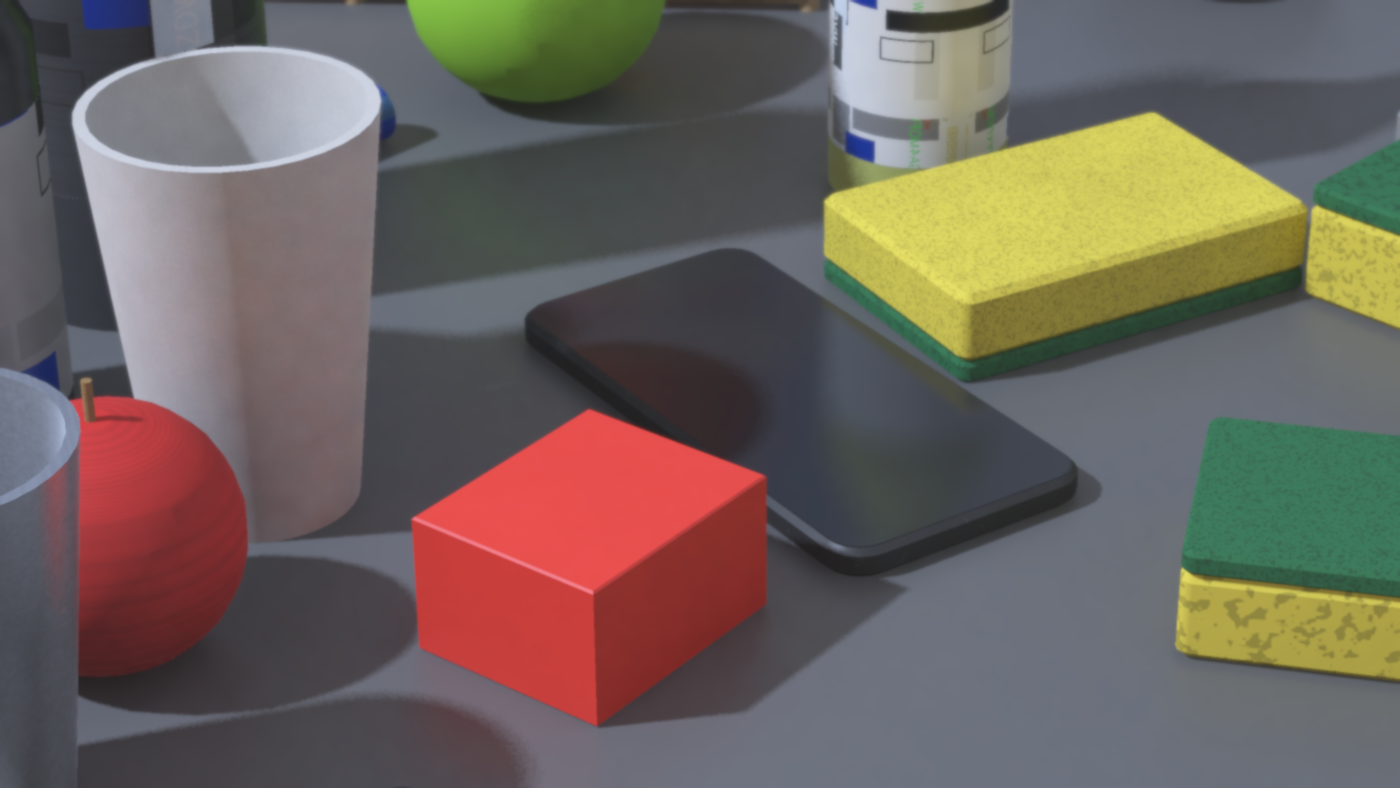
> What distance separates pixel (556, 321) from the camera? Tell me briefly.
About 91.6 centimetres.
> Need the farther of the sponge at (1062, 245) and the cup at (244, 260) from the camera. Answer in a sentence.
It would be the sponge.
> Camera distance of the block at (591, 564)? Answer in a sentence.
It's 75.4 centimetres away.
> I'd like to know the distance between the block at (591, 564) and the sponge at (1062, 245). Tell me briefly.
approx 21.6 centimetres
